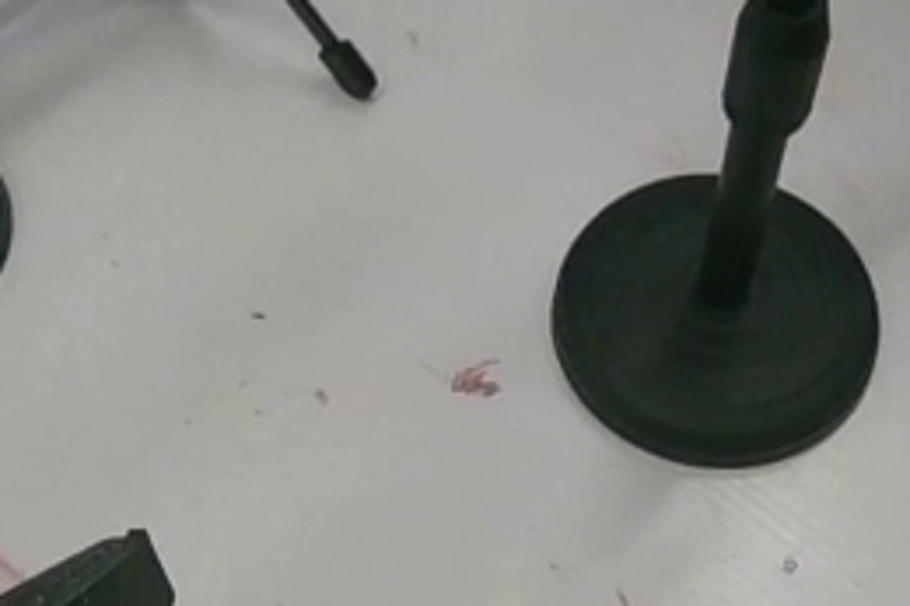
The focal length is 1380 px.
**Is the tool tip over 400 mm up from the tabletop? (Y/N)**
N.

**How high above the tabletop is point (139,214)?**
0 mm.

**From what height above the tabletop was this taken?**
393 mm.

